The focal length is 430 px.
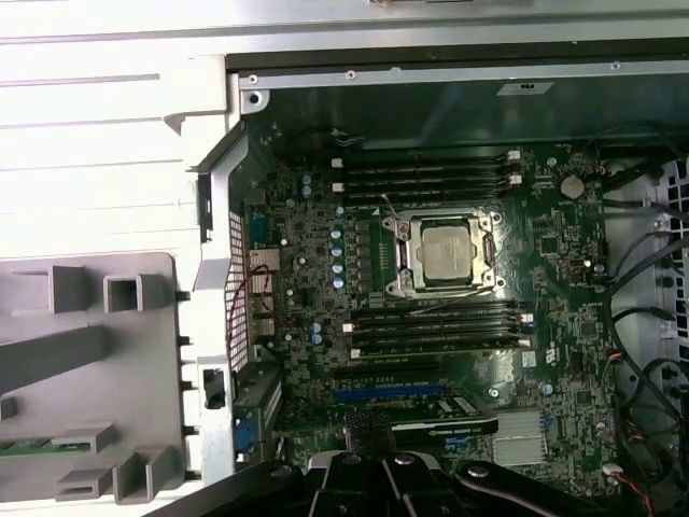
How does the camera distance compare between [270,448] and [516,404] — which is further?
[516,404]

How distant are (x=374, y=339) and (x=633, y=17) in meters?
0.377

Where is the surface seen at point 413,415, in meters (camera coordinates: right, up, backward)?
(0.051, -0.109, -0.306)

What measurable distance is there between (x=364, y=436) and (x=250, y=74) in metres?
0.178

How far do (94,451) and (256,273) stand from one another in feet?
0.658

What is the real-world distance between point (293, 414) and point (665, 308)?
34.0 centimetres

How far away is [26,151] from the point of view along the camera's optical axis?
1.247ft

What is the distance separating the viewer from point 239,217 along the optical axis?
324 millimetres

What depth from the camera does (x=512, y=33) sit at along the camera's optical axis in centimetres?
38.8

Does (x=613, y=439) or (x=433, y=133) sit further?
(x=613, y=439)

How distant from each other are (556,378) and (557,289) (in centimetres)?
7.7

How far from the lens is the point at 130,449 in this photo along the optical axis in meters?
0.368

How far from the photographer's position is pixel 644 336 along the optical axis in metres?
0.379

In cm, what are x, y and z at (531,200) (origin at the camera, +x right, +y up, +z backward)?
(16.3, 5.4, -36.7)

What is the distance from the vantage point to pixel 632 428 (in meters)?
0.357

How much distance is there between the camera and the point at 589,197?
0.368 m

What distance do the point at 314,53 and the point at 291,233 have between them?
17.0cm

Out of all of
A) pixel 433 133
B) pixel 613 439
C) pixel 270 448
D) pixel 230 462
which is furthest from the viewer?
pixel 613 439

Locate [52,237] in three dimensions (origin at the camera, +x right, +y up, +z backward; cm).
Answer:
(-25.9, 2.3, -37.8)

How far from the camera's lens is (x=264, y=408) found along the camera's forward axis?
265 mm

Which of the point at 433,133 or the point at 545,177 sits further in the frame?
the point at 545,177

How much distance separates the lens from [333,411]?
0.351m

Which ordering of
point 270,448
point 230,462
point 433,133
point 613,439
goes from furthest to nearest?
point 613,439 > point 433,133 > point 270,448 > point 230,462
